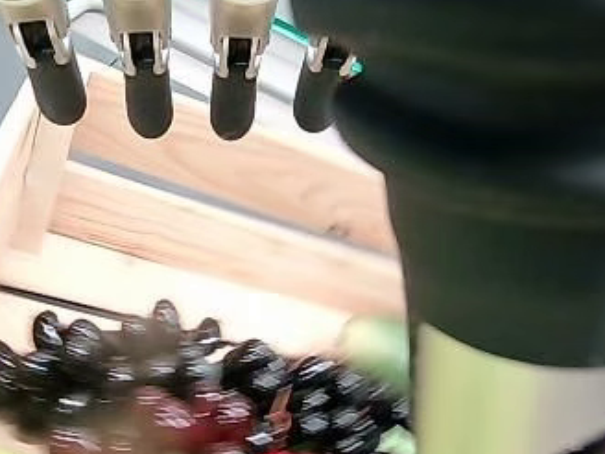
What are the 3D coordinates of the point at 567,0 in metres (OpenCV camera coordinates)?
(0.019, -0.017, 0.048)

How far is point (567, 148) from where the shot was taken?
5.5 centimetres

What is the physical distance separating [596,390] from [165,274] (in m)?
0.288

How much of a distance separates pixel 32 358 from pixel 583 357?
21.1 centimetres

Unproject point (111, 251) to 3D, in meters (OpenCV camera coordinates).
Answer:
(-0.110, 0.014, 0.324)

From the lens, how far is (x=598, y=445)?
0.231 ft

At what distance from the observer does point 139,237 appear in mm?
325

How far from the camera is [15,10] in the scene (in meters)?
0.138

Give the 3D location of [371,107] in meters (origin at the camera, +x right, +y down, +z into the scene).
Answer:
(0.007, -0.012, 0.064)

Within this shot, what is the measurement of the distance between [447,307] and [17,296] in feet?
0.820

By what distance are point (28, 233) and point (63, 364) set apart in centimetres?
9.9

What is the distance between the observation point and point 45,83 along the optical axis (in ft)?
0.538

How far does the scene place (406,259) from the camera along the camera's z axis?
7.0 centimetres

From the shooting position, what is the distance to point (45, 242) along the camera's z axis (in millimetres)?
301

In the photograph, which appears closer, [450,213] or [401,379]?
[450,213]

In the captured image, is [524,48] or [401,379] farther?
[401,379]

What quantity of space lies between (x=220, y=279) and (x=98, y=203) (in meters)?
0.086

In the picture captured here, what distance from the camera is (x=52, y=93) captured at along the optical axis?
0.168 meters

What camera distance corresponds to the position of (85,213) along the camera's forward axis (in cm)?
31.0
